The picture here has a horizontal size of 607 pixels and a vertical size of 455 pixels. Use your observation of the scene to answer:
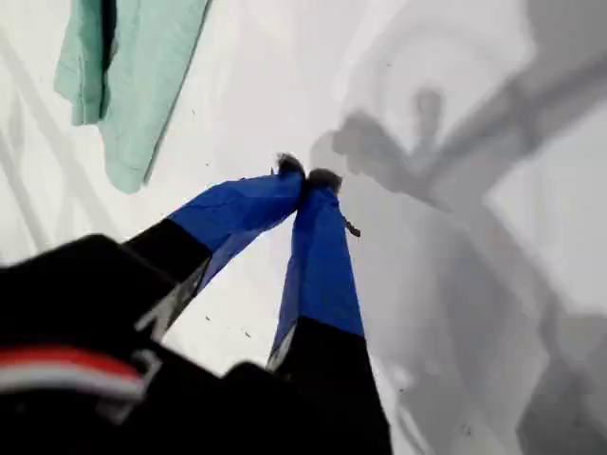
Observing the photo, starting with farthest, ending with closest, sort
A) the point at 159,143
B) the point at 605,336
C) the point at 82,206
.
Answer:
1. the point at 82,206
2. the point at 159,143
3. the point at 605,336

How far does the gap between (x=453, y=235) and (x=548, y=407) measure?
6.0 cm

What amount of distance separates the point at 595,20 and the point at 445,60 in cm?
3.9

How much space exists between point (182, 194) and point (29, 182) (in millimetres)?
288

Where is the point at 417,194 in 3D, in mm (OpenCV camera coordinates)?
(40, -11, 159)

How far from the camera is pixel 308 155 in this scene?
0.190 meters

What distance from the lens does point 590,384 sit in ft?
0.445

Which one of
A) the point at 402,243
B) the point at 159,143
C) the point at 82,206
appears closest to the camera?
the point at 402,243

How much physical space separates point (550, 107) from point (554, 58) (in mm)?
12

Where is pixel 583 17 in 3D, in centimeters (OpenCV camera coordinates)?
(7.0, -5.2, 11.5)

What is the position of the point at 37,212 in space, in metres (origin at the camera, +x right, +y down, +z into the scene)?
(-0.264, -0.015, 0.470)

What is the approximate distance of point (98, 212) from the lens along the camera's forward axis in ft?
1.187

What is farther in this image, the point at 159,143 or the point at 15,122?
the point at 15,122

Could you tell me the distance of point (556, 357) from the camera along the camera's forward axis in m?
0.141

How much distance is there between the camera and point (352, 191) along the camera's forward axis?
0.179 metres

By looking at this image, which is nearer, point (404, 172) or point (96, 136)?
point (404, 172)

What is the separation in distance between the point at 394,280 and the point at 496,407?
0.054m

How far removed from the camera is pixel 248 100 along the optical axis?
0.207 metres

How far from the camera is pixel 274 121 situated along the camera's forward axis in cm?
19.9

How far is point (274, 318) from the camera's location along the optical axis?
223mm

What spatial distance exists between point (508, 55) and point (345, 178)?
7.0 centimetres

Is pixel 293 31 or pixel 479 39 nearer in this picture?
pixel 479 39

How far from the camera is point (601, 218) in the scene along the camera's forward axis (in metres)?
0.123
